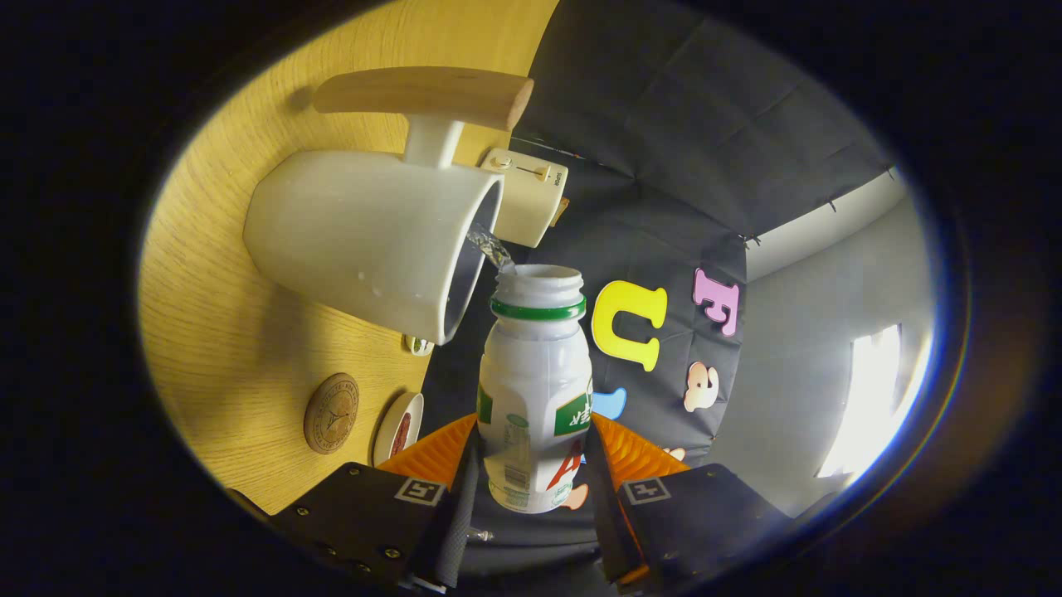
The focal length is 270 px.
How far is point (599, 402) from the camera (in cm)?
83.5
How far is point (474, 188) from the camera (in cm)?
7.3
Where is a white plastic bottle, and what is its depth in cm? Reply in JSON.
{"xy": [533, 400], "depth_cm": 9.6}
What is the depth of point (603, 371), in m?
0.855
